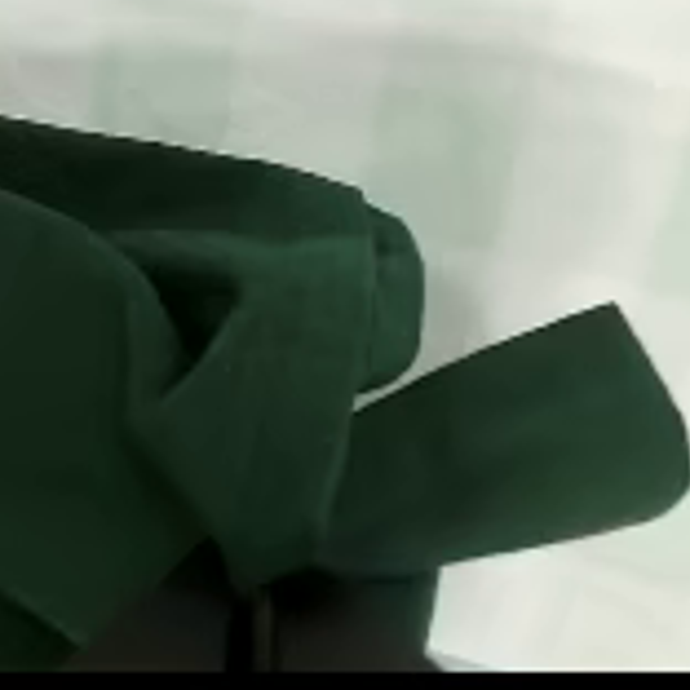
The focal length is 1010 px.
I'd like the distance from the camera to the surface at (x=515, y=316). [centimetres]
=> 28.6 cm
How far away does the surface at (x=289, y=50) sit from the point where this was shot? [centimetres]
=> 27.4 cm
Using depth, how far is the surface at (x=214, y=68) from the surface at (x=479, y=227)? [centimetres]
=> 8.5 cm
